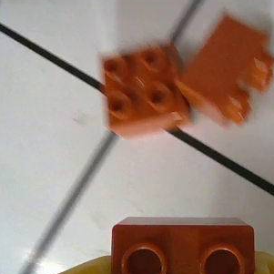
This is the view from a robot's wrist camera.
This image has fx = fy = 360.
[request] Estimate the camera's range to point <13, 199>.
a) 17.5 centimeters
b) 36.4 centimeters
c) 75.6 centimeters
[reply] a)
[request] Estimate the camera's range to point <236, 139>.
a) 6.9 centimeters
b) 14.8 centimeters
[reply] b)
[request] Estimate the camera's range to point <134, 18>.
a) 3.8 centimeters
b) 17.3 centimeters
c) 8.1 centimeters
[reply] b)
[request] Estimate the camera's range to point <215, 33>.
a) 12.6 centimeters
b) 7.2 centimeters
c) 22.1 centimeters
d) 4.1 centimeters
[reply] a)
[request] Estimate the camera's range to point <78, 228>.
a) 23.0 centimeters
b) 16.2 centimeters
[reply] b)
